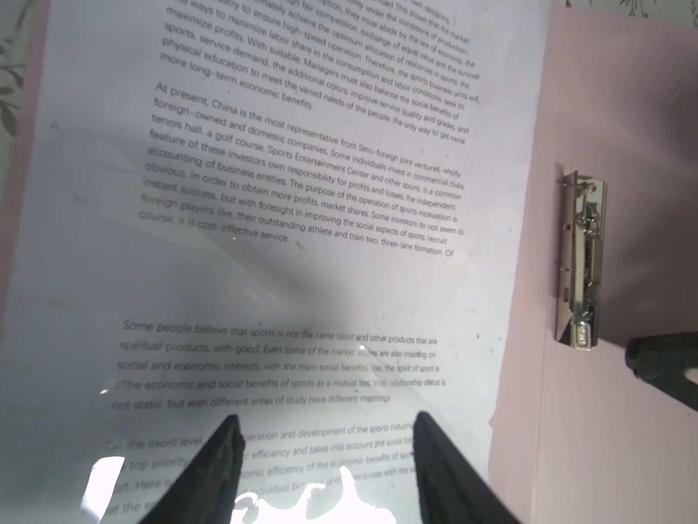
Along the gripper's forward direction, how far do the fingertips have left to the small metal clip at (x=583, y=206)? Answer in millimeters. Return JSON.
=> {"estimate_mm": 106}
pointing at the small metal clip: required horizontal and vertical move
Answer in millimeters. Return JSON. Positive means right and up.
=> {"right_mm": 154, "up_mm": 37}
